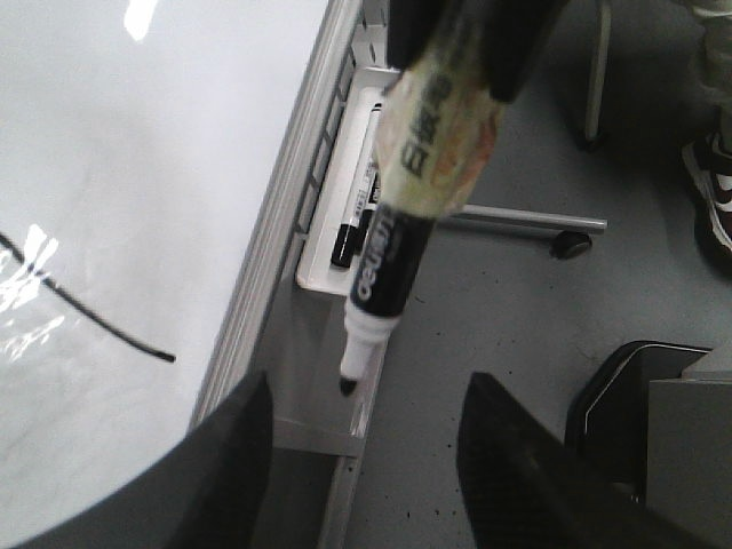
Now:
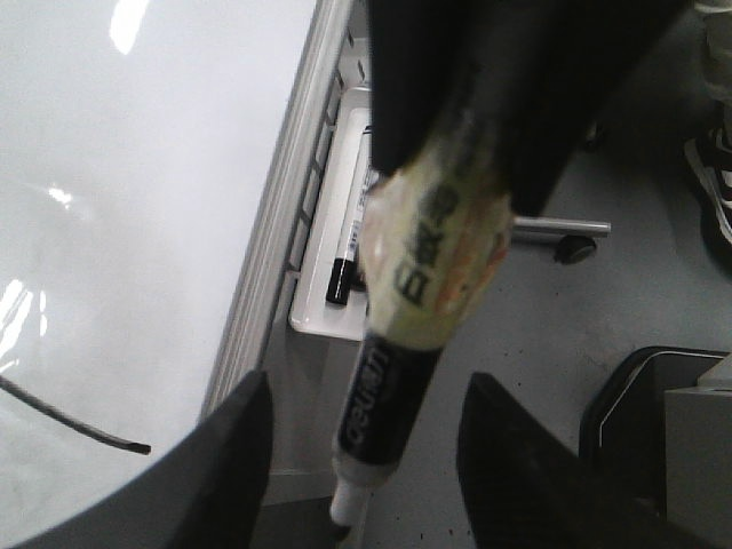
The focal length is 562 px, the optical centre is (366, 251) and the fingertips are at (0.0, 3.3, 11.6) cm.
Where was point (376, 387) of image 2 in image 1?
[383, 248]
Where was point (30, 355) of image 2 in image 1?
[76, 264]
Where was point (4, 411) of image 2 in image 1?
[52, 309]
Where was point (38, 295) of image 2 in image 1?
[84, 214]
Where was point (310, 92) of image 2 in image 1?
[328, 54]
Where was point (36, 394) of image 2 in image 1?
[79, 298]
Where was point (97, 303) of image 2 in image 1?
[134, 226]
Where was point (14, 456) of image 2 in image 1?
[59, 350]
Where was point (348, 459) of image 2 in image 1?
[357, 314]
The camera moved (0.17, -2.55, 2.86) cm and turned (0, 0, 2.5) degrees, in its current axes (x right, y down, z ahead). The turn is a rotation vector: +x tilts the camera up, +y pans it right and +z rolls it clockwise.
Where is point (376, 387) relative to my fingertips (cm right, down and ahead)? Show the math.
Match in image 1: (383, 248)
Lens distortion: small
With the camera's turn undone = (383, 248) rotated by (0, 0, -2.5) degrees = (383, 247)
Shift in y = 247 - 387 = -140 px
Pixels from centre = 247 - 251 = -4 px
Depth = (focal length * move down - pixels from centre * move ahead) / shift = (562 * (-2.55) - (-4) * 2.86) / (-140) = (-1433.1 - (-11.44)) / (-140) = -1421.66 / (-140) = 10.2 cm
Right of the camera = (x - centre x) * depth / focal length = (376 - 366) * 10.2 / 562 = 0.2 cm
Down from the camera = (y - centre y) * depth / focal length = (387 - 251) * 10.2 / 562 = 2.5 cm
Offset = (right, down, depth) - fingertips = (0.2, 2.5, 10.2) - (0.0, 3.3, 11.6) = (0.2, -0.8, -1.4) cm
Between the fingers? maybe
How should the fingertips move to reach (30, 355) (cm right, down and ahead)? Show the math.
Match in image 1: (76, 264)
Lens distortion: small
With the camera's turn undone = (76, 264) rotated by (0, 0, -2.5) degrees = (77, 277)
Shift in y = 277 - 355 = -78 px
Pixels from centre = 277 - 251 = 26 px
Depth = (focal length * move down - pixels from centre * move ahead) / shift = (562 * (-2.55) - 26 * 2.86) / (-78) = (-1433.1 - 74.36) / (-78) = -1507.46 / (-78) = 19.3 cm
Right of the camera: about -11.4 cm
Down from the camera: about 3.5 cm
Offset = (right, down, depth) - fingertips = (-11.4, 3.5, 19.3) - (0.0, 3.3, 11.6) = (-11.4, 0.2, 7.7) cm
Between the fingers? no
